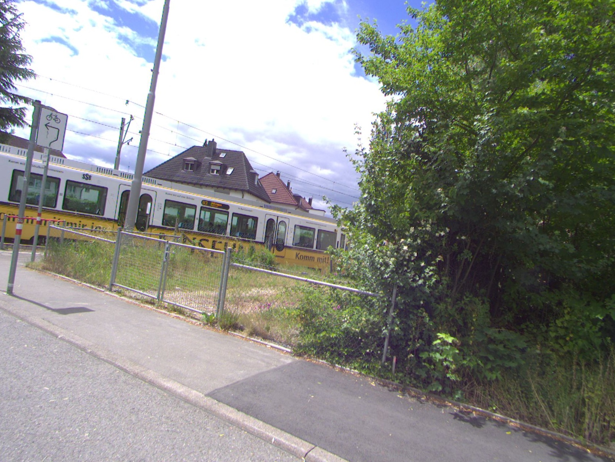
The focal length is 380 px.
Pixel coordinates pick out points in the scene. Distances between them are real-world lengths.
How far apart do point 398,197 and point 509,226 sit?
5.34 ft

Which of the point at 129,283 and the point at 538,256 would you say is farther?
the point at 129,283

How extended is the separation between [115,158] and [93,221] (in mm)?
7850

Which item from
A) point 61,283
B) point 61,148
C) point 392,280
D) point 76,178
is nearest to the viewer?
point 392,280

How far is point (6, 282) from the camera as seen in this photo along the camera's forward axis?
7.26 meters

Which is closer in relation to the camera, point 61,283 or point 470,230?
point 470,230

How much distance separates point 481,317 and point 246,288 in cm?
680

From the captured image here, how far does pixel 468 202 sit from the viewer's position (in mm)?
4241

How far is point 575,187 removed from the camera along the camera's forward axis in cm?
529

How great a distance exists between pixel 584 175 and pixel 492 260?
161cm

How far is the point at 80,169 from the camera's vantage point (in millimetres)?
16007

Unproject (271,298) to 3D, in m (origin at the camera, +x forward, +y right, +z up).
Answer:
(8.75, -0.82, -1.51)

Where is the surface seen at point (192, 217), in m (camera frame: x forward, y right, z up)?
(18.35, -5.49, 0.61)

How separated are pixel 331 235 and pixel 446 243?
21.7m

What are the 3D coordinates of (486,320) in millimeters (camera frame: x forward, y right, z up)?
(4187, 2005, -970)

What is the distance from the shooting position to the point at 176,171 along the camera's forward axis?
140 ft

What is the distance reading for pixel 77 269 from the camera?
326 inches

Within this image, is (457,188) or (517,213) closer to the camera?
(457,188)

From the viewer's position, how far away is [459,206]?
425 cm

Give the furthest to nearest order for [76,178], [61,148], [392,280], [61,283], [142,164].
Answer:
1. [76,178]
2. [142,164]
3. [61,283]
4. [61,148]
5. [392,280]

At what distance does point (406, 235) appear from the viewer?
4782 millimetres

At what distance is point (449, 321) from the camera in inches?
169

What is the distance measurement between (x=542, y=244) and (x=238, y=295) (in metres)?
6.34
